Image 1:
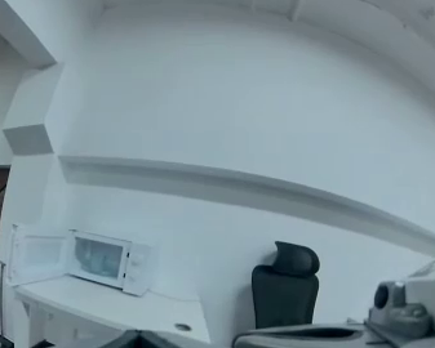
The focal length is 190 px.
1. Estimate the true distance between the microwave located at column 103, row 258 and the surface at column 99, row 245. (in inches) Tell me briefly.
Around 2.9 inches.
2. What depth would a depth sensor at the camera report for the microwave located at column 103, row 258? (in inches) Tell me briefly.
30.9 inches or so.
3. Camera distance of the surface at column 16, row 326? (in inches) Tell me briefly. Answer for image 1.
Roughly 13.4 inches.
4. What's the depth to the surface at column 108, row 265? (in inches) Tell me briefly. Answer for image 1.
Approximately 30.5 inches.
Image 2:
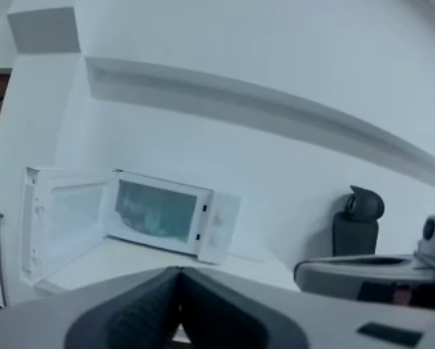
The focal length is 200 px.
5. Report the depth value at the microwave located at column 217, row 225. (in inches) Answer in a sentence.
The microwave located at column 217, row 225 sits about 26.1 inches away.
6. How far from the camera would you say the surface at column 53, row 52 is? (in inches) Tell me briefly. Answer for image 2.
Roughly 25.8 inches from the viewpoint.
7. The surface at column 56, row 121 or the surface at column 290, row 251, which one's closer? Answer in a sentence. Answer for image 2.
The surface at column 56, row 121 is closer.
